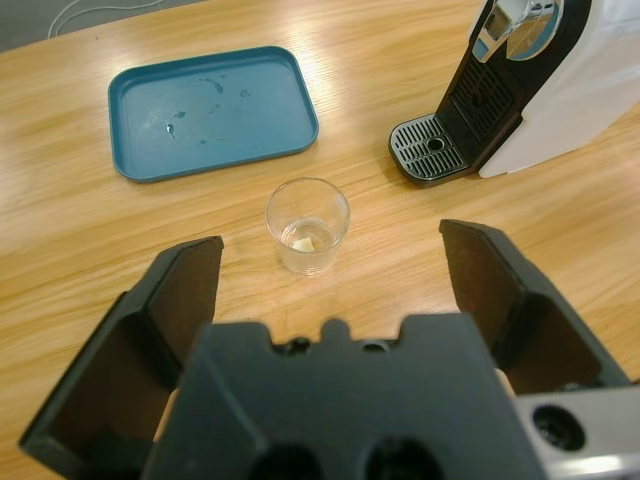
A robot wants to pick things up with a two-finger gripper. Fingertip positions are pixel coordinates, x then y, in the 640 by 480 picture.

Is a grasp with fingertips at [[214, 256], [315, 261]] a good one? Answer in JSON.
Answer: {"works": false, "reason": "slips"}

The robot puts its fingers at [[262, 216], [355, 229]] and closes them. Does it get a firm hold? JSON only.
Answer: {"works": true}

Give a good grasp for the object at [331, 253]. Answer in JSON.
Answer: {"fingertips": [[259, 225], [356, 227]]}

